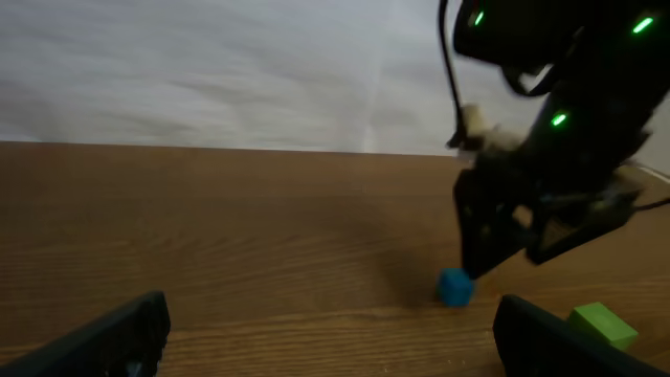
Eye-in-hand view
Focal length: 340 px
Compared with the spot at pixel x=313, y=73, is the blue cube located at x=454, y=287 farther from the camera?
no
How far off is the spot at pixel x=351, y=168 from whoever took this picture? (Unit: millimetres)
620 millimetres or so.
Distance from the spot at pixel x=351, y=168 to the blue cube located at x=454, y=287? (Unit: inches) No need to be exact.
About 12 inches.
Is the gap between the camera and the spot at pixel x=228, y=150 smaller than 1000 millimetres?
yes
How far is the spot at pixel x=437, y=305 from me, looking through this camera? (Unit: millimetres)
It's roughly 353 millimetres from the lens.
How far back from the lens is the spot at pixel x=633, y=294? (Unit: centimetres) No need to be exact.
Roughly 41 centimetres from the viewpoint.
